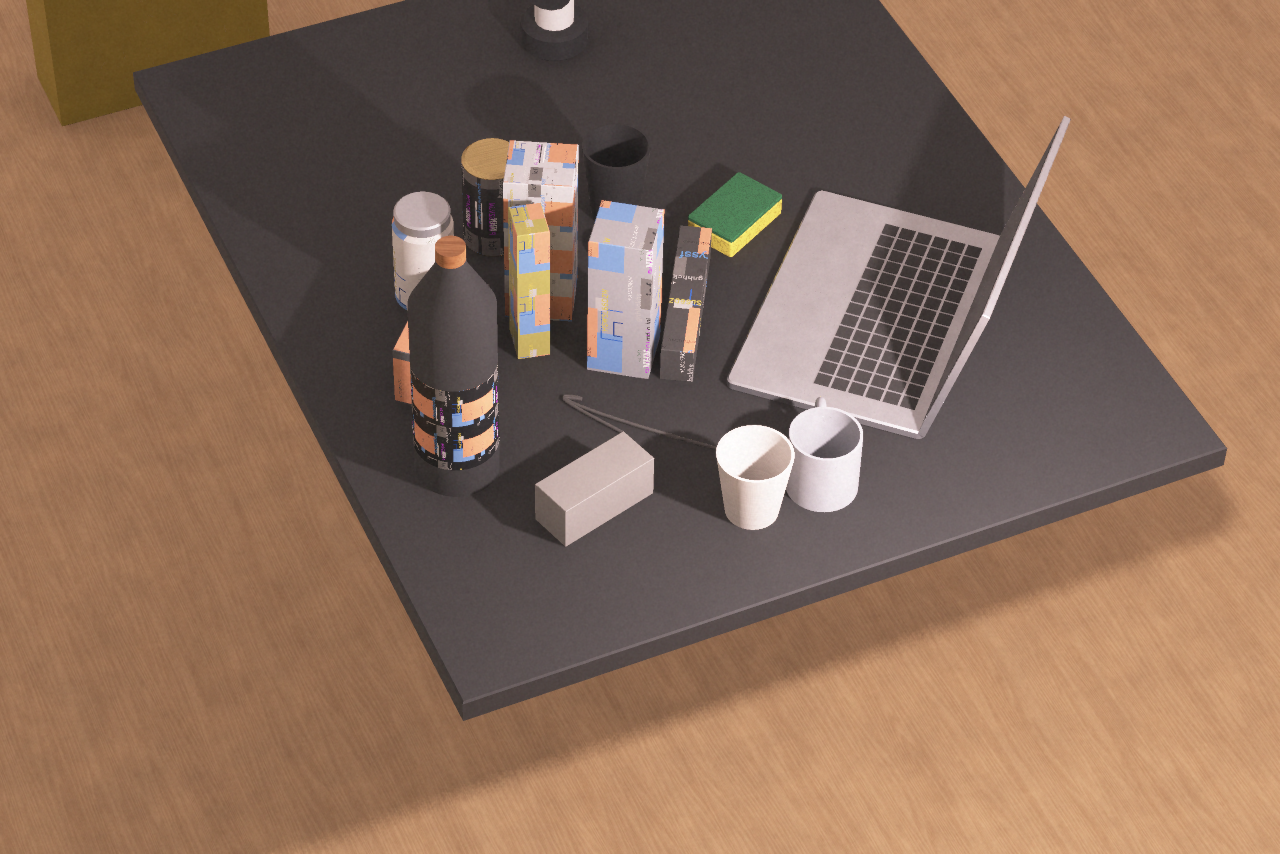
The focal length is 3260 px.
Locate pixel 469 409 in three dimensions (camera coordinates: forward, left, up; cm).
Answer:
(324.7, 17.0, 1.7)

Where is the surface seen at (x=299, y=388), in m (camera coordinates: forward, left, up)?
(3.438, 0.359, 0.041)

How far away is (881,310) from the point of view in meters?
3.518

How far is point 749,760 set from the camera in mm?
4099

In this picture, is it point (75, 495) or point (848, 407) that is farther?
point (75, 495)

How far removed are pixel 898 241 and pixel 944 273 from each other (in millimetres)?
69

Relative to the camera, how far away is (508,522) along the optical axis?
3.313 meters

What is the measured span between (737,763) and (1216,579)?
0.715m

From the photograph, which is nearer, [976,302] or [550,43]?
[976,302]

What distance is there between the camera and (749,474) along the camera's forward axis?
333.3cm

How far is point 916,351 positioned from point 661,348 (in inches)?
10.89

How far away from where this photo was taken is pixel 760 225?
3607 millimetres

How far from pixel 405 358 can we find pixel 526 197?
0.687ft

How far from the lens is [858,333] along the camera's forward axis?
3492 mm

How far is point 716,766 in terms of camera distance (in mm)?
4092

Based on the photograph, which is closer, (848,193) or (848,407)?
(848,407)

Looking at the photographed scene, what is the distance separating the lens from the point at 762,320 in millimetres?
3504
